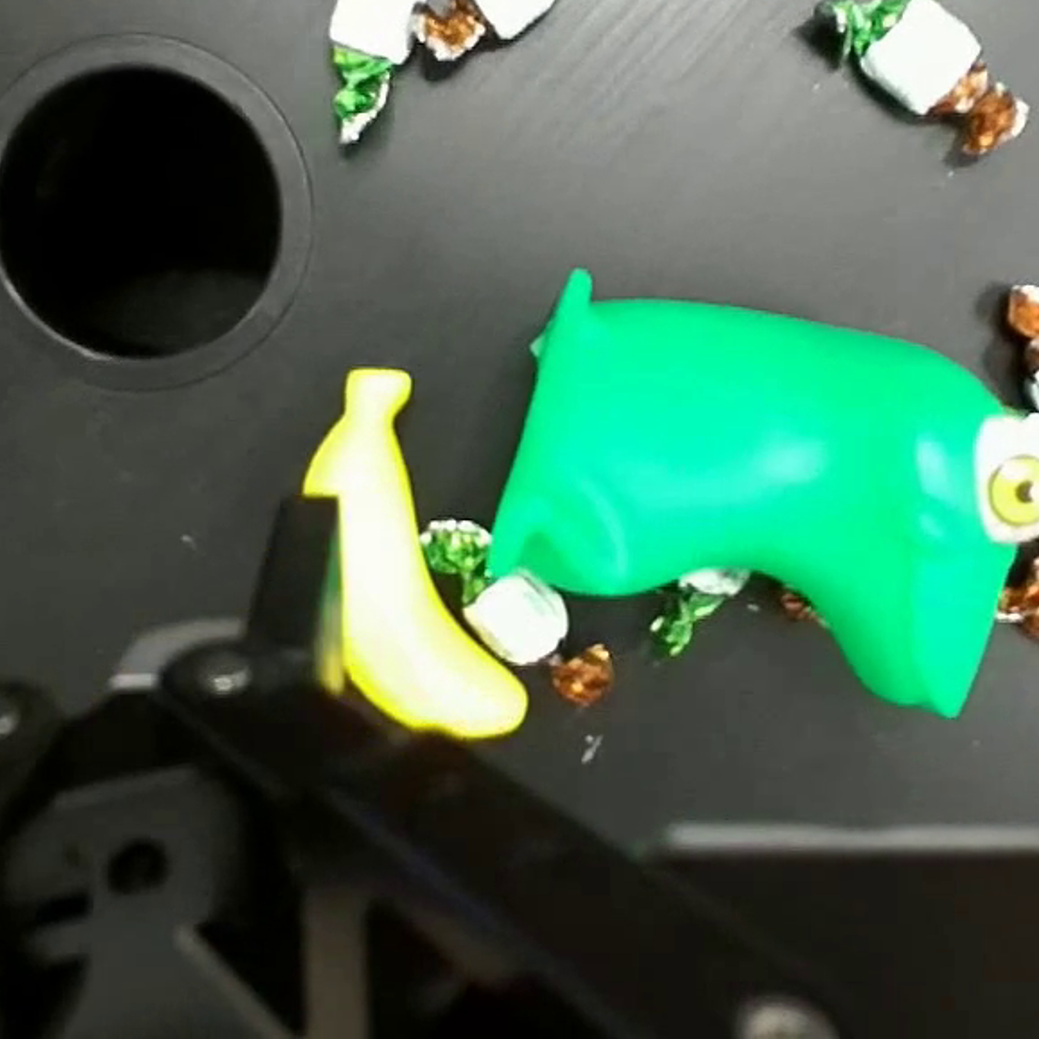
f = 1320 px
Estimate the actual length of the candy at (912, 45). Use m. Around 0.052 m long.
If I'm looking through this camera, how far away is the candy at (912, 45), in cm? Roughly 32.1 cm from the viewpoint.
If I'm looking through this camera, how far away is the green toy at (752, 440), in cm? It's 28.4 cm away.
